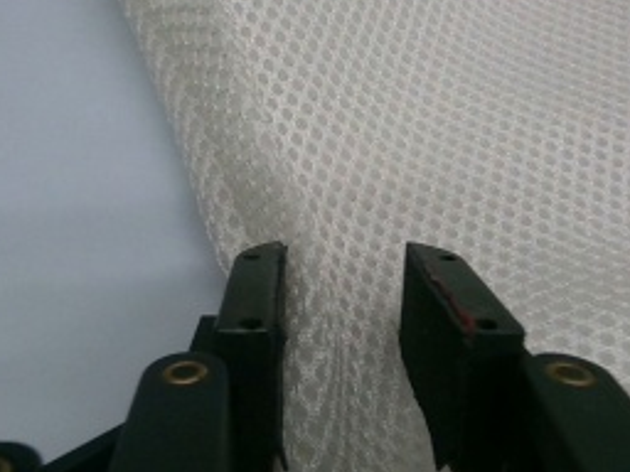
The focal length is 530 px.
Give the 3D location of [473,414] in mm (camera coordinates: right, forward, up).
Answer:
(22, 73, -25)

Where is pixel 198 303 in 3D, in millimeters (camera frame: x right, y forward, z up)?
(-26, 118, -15)

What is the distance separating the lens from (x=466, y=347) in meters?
0.072

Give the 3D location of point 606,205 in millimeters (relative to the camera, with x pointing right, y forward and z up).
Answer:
(70, 131, 7)

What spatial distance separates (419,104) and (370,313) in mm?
64

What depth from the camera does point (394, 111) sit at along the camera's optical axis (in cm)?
13.7

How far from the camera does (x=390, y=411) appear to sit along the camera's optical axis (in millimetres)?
94

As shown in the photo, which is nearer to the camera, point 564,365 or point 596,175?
point 564,365

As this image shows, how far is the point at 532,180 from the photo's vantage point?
5.19 inches

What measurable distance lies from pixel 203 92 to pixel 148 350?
0.060m

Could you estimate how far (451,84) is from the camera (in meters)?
0.147

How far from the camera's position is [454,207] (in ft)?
0.408

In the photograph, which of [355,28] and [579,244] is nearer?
[579,244]

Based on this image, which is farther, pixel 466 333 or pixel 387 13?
pixel 387 13

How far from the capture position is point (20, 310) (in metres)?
0.113

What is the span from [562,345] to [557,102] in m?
0.080

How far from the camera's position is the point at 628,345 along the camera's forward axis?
10.3 centimetres

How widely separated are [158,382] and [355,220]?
6.4 cm

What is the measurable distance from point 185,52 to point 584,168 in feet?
0.336

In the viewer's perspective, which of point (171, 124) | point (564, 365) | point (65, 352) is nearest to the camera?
point (564, 365)

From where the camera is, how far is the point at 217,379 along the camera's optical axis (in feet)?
0.212

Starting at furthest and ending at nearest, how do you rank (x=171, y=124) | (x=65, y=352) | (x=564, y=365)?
1. (x=171, y=124)
2. (x=65, y=352)
3. (x=564, y=365)
